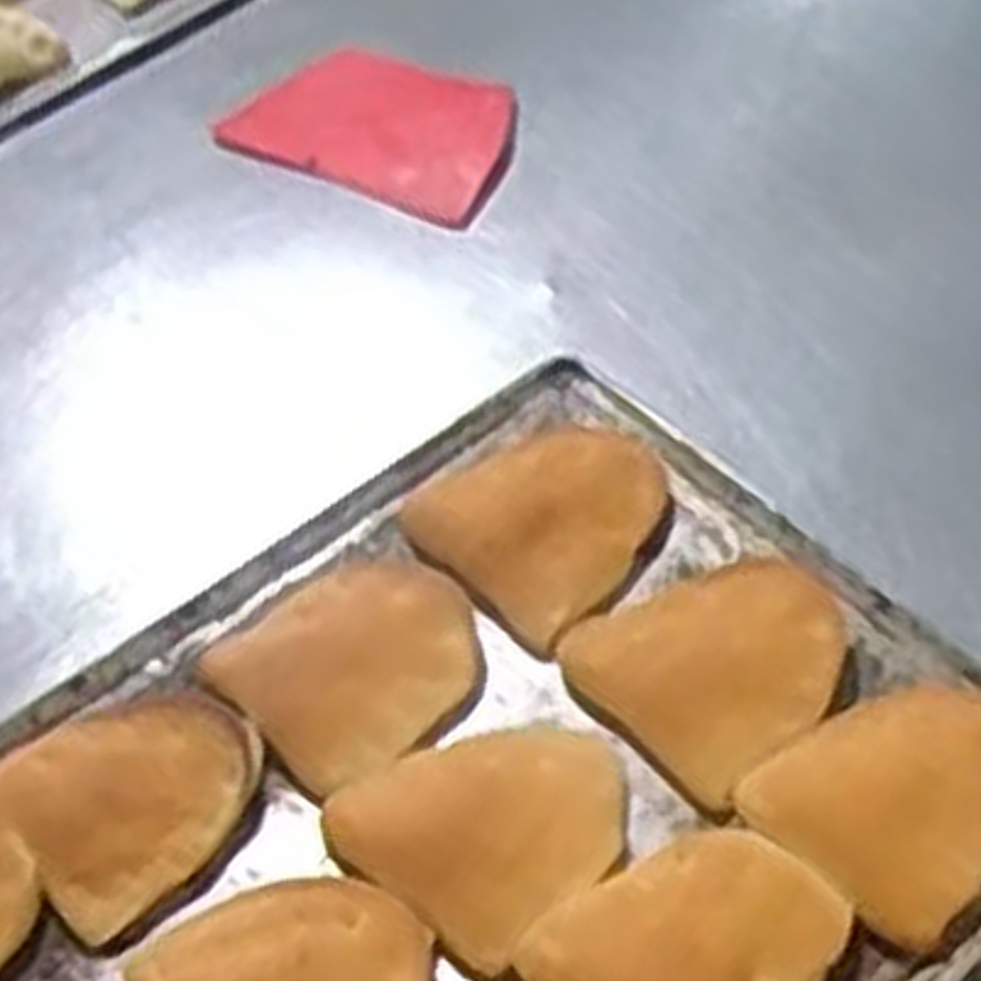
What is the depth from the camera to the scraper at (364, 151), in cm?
93.1
